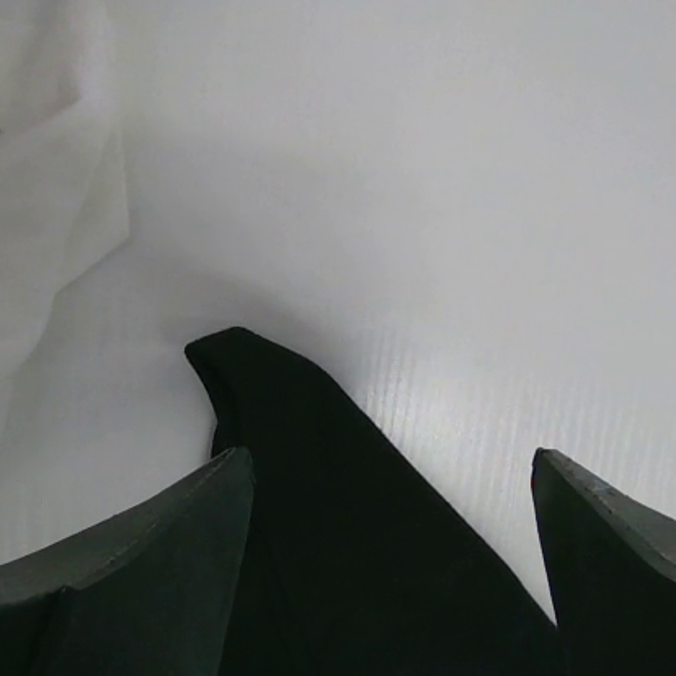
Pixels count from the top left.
how far forward along the tool axis is the cloth at pixel x=4, y=204 relative to the finger tips
Measure in millimetres. Return JSON. -> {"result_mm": 31}
How far left/right must the TCP travel to sit in line with the cloth at pixel x=4, y=204, in millimetres? Return JSON. Use signs: + is right. -> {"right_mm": -80}
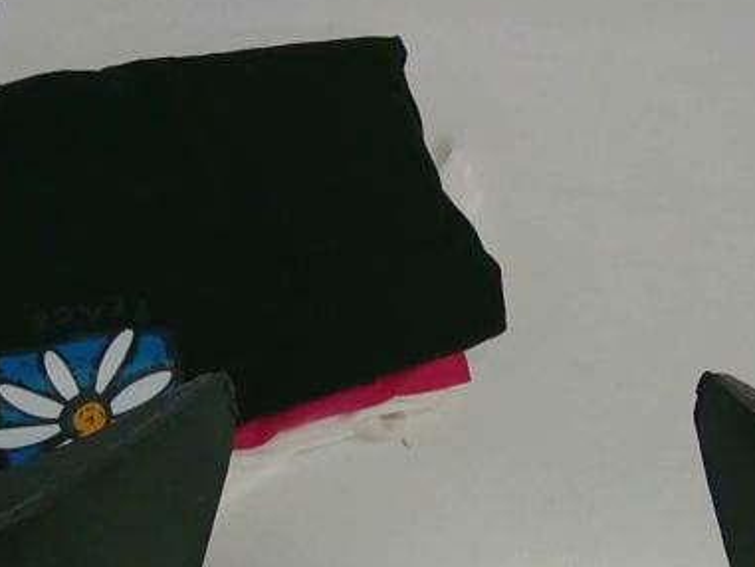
how far forward along the tool axis is the black cloth t-shirt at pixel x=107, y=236 relative to the finger tips
Measure in millimetres. Return JSON. -> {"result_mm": 188}
How far left/right must the TCP travel to sit in line with the black cloth t-shirt, in millimetres? Return JSON. Positive means right. -> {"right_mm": -181}
